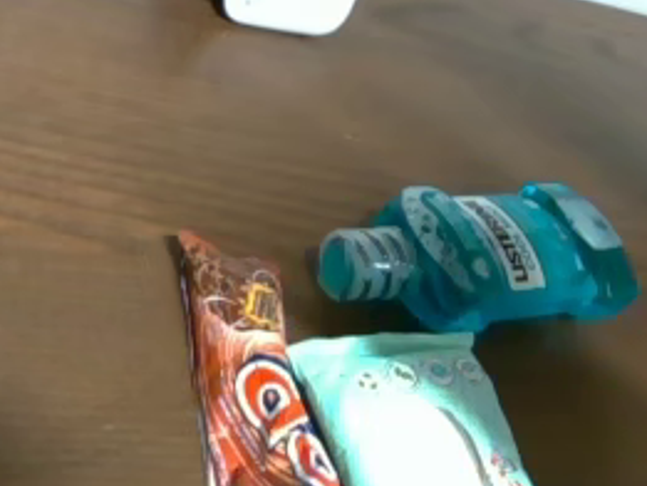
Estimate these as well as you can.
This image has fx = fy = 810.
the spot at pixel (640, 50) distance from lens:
77 centimeters
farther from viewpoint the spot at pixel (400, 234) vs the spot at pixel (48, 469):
the spot at pixel (400, 234)
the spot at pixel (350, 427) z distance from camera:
30 centimeters
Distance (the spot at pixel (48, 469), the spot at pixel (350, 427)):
11 centimeters
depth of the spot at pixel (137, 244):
35 centimeters
